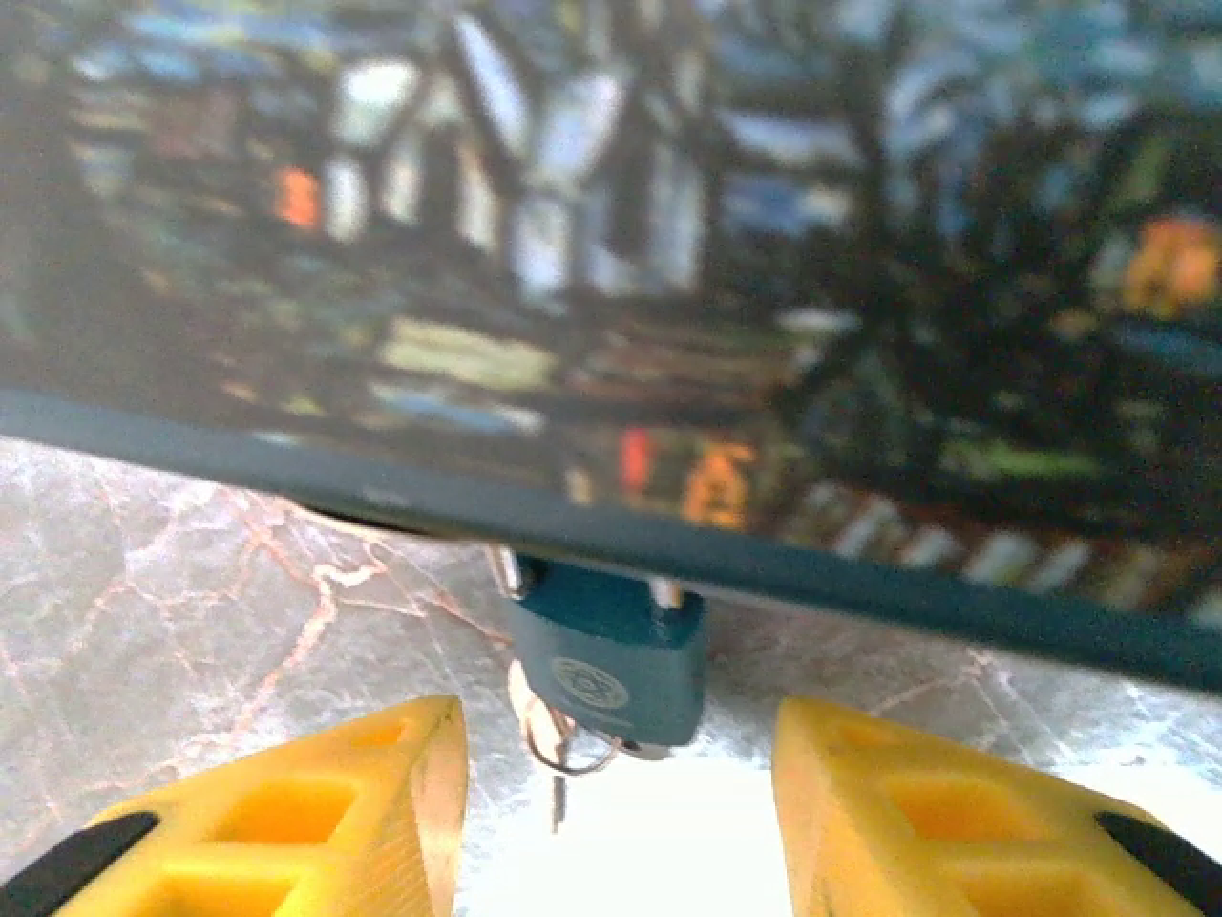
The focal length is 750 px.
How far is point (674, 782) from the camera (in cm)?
11.1
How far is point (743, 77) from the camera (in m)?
0.028
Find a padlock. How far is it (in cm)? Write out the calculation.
Position in the image: (608, 665)
Opposite edges: (512, 638), (705, 675)
Span in pixels = sqrt((705 - 512)**2 + (675 - 638)**2) = 197 px
Physical span ~ 2.3 cm
Depth = focal length * physical span / span in pixels = 750 * 2.3 / 197 = 8.8 cm
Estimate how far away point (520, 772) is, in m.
0.119
